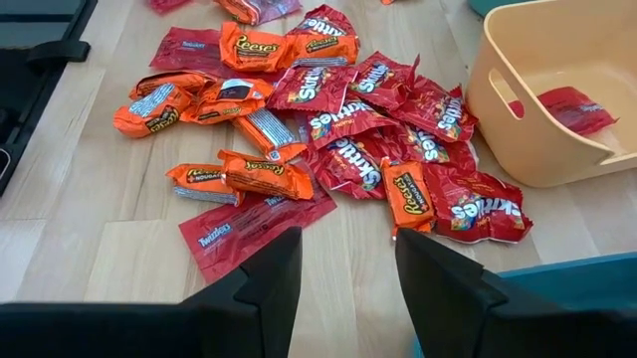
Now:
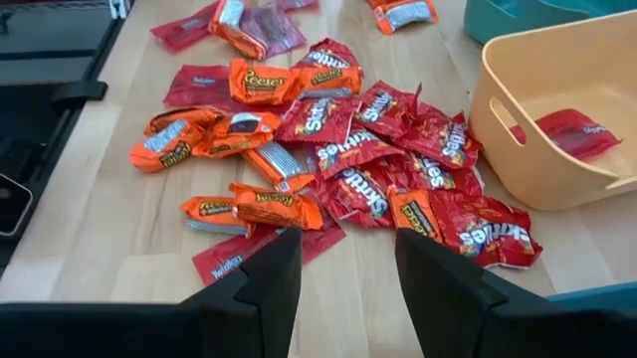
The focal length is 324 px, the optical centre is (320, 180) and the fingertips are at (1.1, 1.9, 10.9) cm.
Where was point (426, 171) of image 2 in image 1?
[420, 144]
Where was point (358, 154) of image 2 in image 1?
[352, 124]
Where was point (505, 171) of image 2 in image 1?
[499, 147]
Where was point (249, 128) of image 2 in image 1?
[240, 94]
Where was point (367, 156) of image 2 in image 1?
[361, 127]
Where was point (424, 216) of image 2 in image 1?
[417, 189]
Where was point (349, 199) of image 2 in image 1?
[341, 170]
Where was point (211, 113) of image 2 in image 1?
[200, 78]
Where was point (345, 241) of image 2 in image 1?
[336, 211]
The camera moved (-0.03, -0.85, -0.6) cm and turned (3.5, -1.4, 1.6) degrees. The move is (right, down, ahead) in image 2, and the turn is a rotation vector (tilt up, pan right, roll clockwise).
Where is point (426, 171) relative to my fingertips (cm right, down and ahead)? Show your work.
In image 1: (420, 144)
Lens distortion: small
Without the rotation = (420, 144) rotated by (-3.5, 1.4, -1.6) degrees = (427, 161)
Parallax in y = 161 - 171 = -10 px
Pixels from centre = 161 - 180 = -19 px
Depth = (focal length · move down - pixels from centre · move ahead) / parallax = (324 · (-0.85) - (-19) · (-0.6)) / (-10) = (-275.4 - 11.4) / (-10) = -286.8 / (-10) = 28.7 cm
Right of the camera = (x - centre x) · depth / focal length = (426 - 320) · 28.7 / 324 = 9.4 cm
Down from the camera = (y - centre y) · depth / focal length = (171 - 180) · 28.7 / 324 = -0.8 cm
From the fingertips = (right, down, depth) - fingertips = (9.4, -0.8, 28.7) - (1.1, 1.9, 10.9) = (8.3, -2.7, 17.8) cm
Between the fingers? no
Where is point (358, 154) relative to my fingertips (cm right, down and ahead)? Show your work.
In image 1: (352, 124)
Lens distortion: small
Without the rotation = (352, 124) rotated by (-3.5, 1.4, -1.6) degrees = (358, 143)
Parallax in y = 143 - 154 = -11 px
Pixels from centre = 143 - 180 = -37 px
Depth = (focal length · move down - pixels from centre · move ahead) / parallax = (324 · (-0.85) - (-37) · (-0.6)) / (-11) = (-275.4 - 22.2) / (-11) = -297.6 / (-11) = 27.1 cm
Right of the camera = (x - centre x) · depth / focal length = (358 - 320) · 27.1 / 324 = 3.2 cm
Down from the camera = (y - centre y) · depth / focal length = (154 - 180) · 27.1 / 324 = -2.2 cm
From the fingertips = (right, down, depth) - fingertips = (3.2, -2.2, 27.1) - (1.1, 1.9, 10.9) = (2.1, -4.1, 16.2) cm
Between the fingers? no
